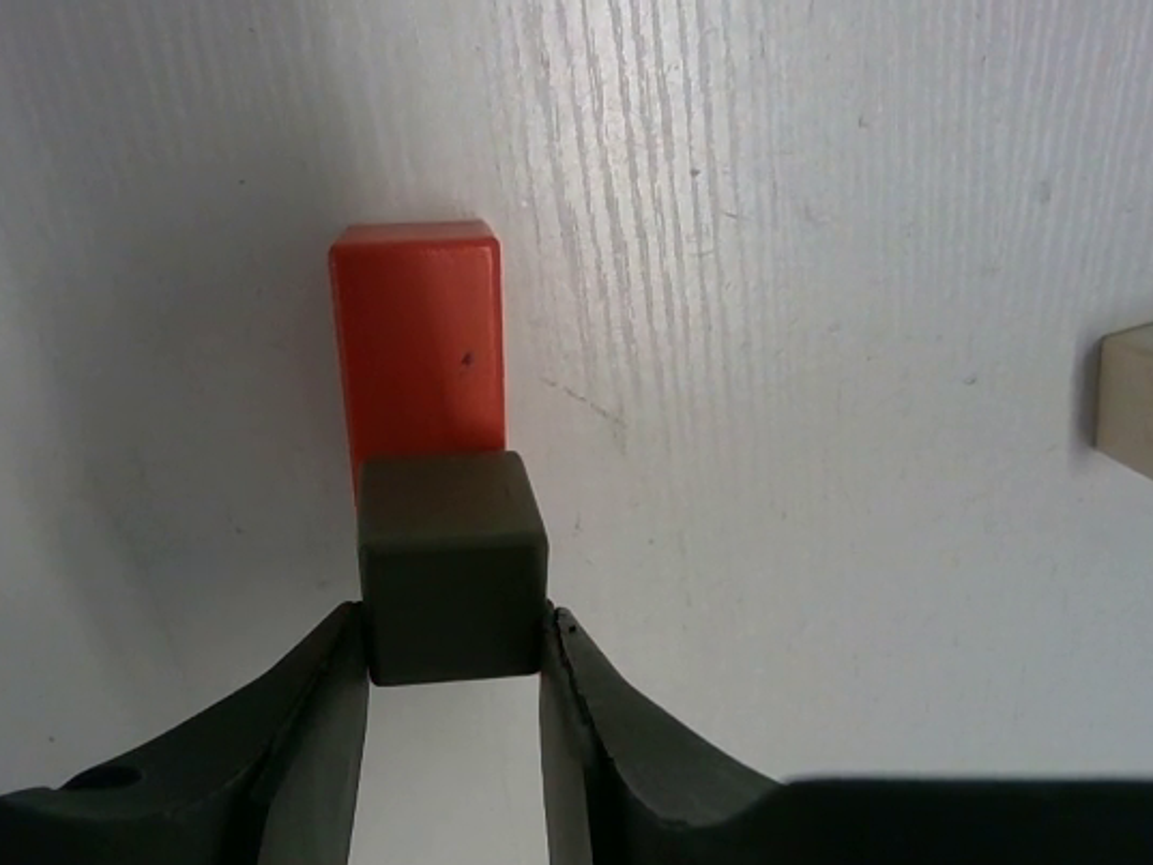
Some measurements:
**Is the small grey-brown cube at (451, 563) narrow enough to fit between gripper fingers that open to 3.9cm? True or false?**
True.

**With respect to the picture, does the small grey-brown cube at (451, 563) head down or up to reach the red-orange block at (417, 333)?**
up

